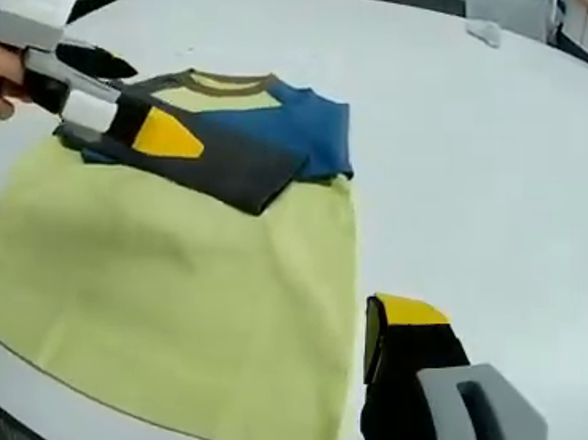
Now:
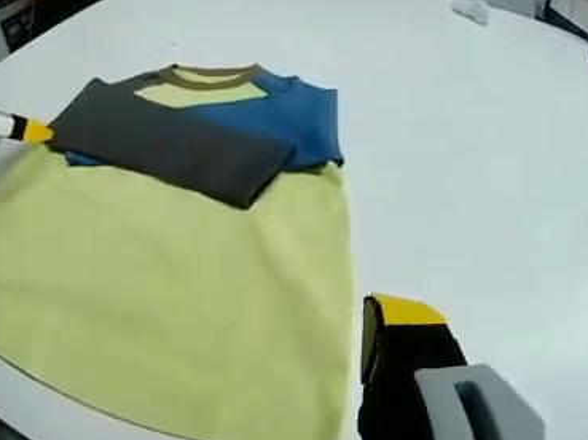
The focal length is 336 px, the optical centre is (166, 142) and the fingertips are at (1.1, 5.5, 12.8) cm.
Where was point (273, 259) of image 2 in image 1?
[281, 265]
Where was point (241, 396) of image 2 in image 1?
[245, 396]
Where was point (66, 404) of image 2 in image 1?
[72, 396]
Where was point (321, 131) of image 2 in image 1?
[332, 144]
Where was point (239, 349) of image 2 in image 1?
[245, 351]
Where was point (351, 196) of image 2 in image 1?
[359, 209]
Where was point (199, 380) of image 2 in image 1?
[205, 379]
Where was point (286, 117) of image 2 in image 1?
[299, 127]
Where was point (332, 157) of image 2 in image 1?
[342, 169]
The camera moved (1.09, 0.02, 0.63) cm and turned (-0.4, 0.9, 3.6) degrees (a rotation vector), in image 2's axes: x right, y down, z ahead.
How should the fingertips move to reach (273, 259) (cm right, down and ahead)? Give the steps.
In image 1: (281, 265)
Lens distortion: too large to triangulate
Estimated depth ≈ 22.4 cm
Right of the camera ≈ 7.7 cm
Down from the camera ≈ 8.4 cm
Offset = (right, down, depth) - fingertips = (7.7, 8.4, 22.4) - (1.1, 5.5, 12.8) = (6.6, 2.9, 9.6) cm
If I closed now, would that point be between the fingertips? no
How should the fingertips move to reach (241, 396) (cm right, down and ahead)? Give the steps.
In image 1: (245, 396)
Lens distortion: too large to triangulate
Estimated depth ≈ 15.0 cm
Right of the camera ≈ 4.3 cm
Down from the camera ≈ 14.6 cm
Offset = (right, down, depth) - fingertips = (4.3, 14.6, 15.0) - (1.1, 5.5, 12.8) = (3.2, 9.1, 2.2) cm
If I closed now, would that point be between the fingertips? no
